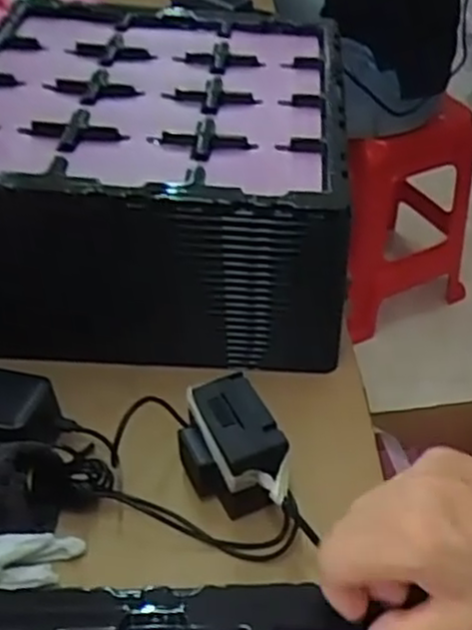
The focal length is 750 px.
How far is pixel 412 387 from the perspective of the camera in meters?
1.61

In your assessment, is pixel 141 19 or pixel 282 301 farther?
pixel 141 19

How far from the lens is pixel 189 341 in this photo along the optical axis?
640 mm

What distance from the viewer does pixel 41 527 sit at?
1.703 ft

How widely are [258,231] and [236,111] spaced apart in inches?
6.84

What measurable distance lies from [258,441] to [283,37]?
470mm

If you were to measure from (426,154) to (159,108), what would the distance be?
1.00 metres

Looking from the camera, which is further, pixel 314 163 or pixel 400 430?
pixel 400 430

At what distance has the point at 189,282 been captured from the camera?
0.60m

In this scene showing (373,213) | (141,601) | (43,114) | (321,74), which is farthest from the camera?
(373,213)

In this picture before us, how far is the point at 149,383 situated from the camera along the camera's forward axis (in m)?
0.67

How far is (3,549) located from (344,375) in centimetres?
31.0

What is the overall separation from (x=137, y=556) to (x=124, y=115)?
37.7 cm

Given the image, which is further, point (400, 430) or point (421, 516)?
point (400, 430)

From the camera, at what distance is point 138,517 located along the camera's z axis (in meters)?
0.54

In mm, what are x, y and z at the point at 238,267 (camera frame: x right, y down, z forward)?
(3, -36, 590)

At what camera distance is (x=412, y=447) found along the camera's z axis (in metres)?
0.98

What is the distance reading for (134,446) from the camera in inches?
23.74

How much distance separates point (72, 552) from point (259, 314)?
235 mm

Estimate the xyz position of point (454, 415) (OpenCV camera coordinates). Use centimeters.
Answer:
(29.4, 13.5, 98.2)

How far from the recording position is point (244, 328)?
0.63m

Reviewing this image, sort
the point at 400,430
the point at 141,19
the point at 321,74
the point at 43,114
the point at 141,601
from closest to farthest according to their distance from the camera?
the point at 141,601 < the point at 43,114 < the point at 321,74 < the point at 141,19 < the point at 400,430

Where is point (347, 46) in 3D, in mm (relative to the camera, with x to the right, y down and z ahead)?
(215, -504, 1469)
